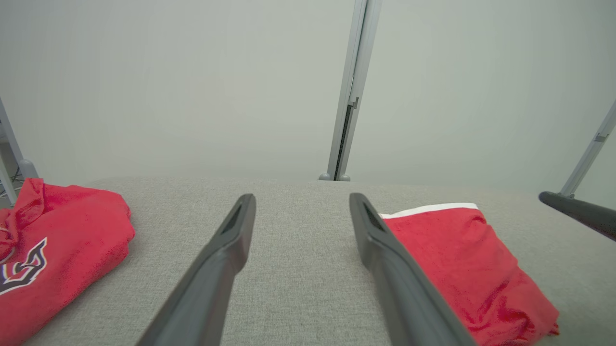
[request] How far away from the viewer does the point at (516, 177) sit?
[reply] Roughly 90.5 cm.
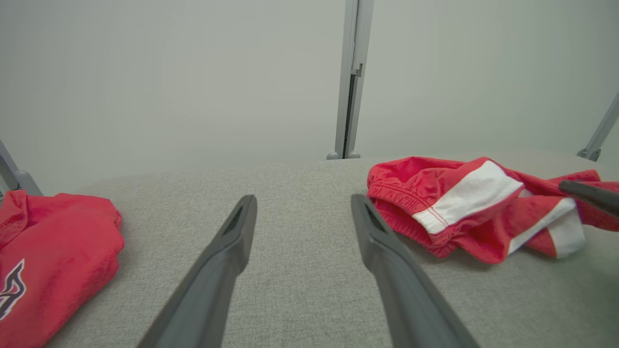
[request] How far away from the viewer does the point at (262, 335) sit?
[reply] Roughly 17.2 cm.
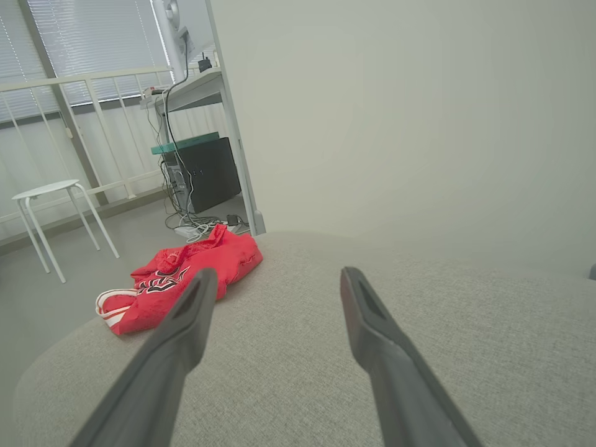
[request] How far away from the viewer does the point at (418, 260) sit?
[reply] Roughly 40.4 cm.
